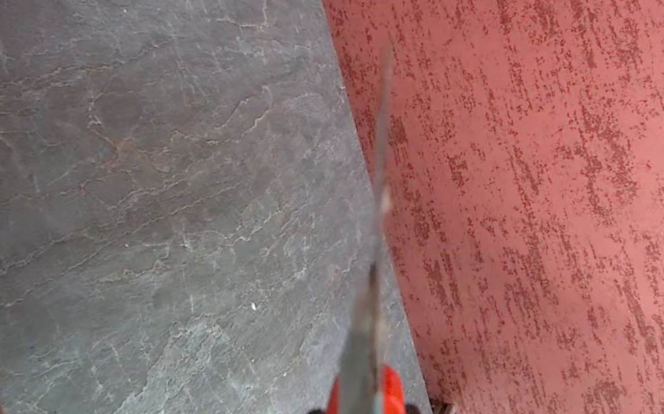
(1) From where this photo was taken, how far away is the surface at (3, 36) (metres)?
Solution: 0.274
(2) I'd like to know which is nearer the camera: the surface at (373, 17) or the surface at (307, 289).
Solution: surface at (307, 289)
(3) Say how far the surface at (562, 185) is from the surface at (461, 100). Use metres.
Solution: 0.167
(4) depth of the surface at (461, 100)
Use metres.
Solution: 0.601
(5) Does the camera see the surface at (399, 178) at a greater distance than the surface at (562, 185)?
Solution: Yes.
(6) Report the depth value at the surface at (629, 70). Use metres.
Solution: 0.496
